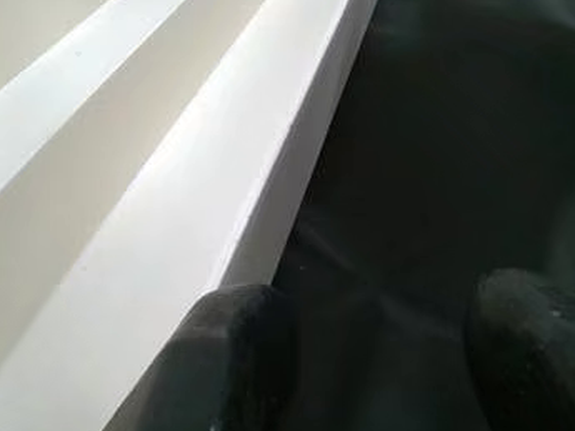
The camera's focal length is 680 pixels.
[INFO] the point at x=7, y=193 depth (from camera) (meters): 0.135
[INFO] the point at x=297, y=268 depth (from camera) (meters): 0.154
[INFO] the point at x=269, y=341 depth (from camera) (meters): 0.084
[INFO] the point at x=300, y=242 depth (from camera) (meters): 0.162
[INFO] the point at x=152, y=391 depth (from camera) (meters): 0.064
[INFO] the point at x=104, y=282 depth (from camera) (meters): 0.147
